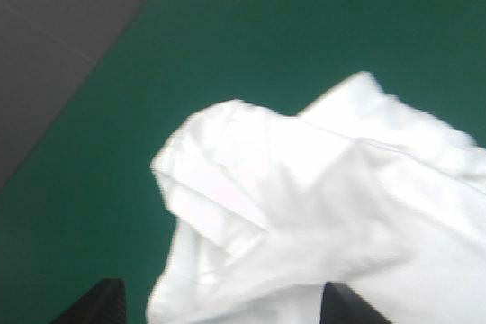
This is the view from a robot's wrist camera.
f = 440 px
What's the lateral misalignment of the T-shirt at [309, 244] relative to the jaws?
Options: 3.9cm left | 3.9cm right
3.9cm right
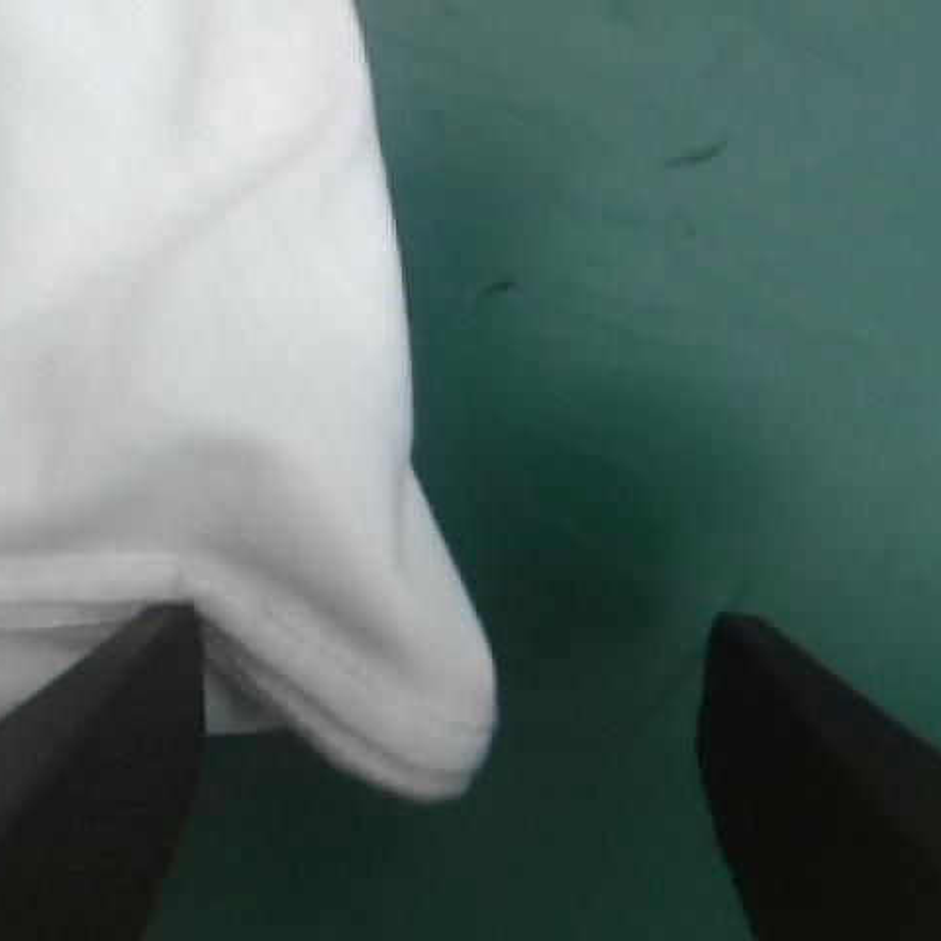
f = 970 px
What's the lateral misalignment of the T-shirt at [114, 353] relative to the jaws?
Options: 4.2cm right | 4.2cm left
4.2cm left
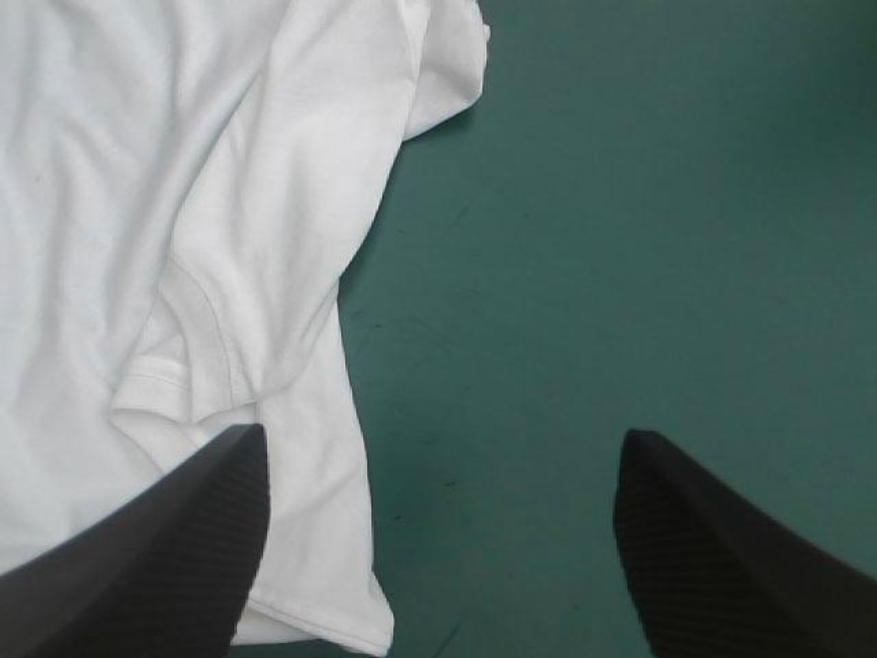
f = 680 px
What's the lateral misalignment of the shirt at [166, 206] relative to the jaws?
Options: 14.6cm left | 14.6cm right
14.6cm left
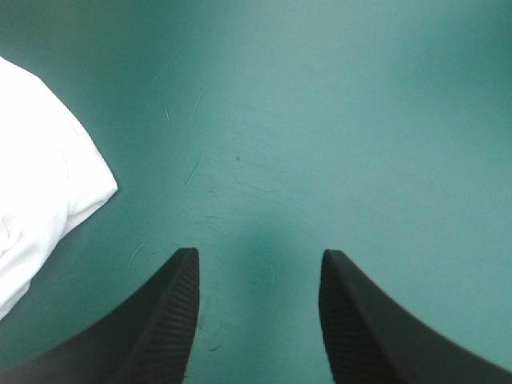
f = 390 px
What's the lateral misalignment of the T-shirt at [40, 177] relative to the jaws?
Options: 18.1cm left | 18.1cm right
18.1cm left
